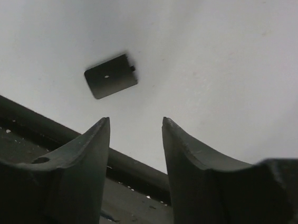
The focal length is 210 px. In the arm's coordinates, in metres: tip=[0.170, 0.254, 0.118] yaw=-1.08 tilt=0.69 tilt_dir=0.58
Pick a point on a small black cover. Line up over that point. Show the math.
Small black cover: at (111, 76)
Spot straight below the gripper: (143, 94)
Error right in the image ≈ -0.038 m
Error up in the image ≈ 0.023 m
Image right, in the arm's axes = (cos(yaw), sin(yaw)) = (cos(-1.08), sin(-1.08)) = (0.471, -0.882)
Image up, in the arm's axes = (-sin(yaw), cos(yaw)) = (0.882, 0.471)
Move = error right · image right + error up · image up = -0.038 · (0.471, -0.882) + 0.023 · (0.882, 0.471) = (0.002, 0.044) m
New position = tip + move = (0.170, 0.254) + (0.002, 0.044) = (0.172, 0.298) m
Distance to move = √(0.002² + 0.044²) = 0.044 m
Lined up before moving (within 0.02 m)? 0.044 ≥ 0.02, so no
